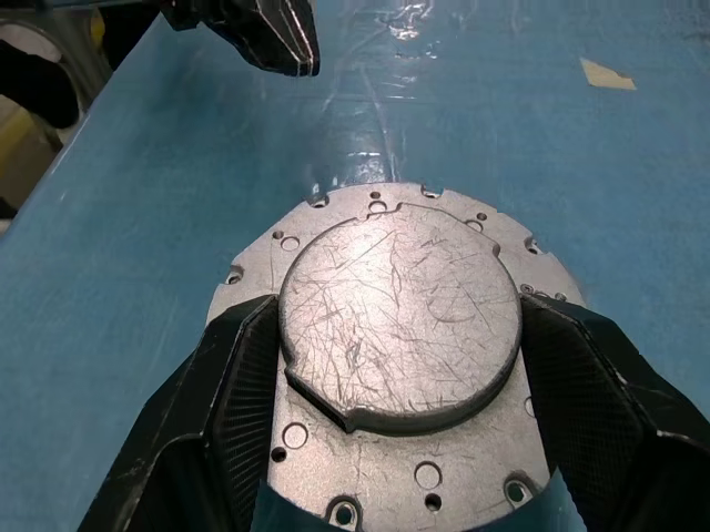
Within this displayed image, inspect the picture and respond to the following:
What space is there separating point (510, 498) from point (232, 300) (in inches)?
2.85

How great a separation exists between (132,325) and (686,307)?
0.21 metres

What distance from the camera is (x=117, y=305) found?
0.17 meters

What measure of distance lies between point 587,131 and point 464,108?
6.4 cm

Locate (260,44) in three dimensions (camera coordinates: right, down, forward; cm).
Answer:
(-2.7, -6.9, 13.3)

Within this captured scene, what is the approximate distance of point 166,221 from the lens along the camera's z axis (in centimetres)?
19.1

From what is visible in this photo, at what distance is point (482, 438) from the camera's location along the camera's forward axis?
3.35 inches

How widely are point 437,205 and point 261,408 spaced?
0.240 feet

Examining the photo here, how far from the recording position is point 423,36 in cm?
27.9

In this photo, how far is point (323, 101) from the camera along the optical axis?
0.783ft

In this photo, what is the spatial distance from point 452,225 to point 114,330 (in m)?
0.13

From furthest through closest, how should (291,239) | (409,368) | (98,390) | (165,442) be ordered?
(98,390) → (291,239) → (409,368) → (165,442)

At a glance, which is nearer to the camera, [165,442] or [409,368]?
[165,442]

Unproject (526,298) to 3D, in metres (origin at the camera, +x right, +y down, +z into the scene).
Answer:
(0.040, 0.007, 0.099)

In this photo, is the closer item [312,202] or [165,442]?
[165,442]

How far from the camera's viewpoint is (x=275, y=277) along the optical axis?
0.11 m

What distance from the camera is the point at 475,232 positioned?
4.33 inches

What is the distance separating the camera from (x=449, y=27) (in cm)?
28.6

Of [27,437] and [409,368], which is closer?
[409,368]

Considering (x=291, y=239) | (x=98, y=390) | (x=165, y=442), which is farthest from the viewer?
(x=98, y=390)

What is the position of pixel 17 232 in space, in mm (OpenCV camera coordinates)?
(-142, -16, 188)

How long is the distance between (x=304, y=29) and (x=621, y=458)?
0.13 m

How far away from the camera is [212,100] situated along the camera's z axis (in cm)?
23.9
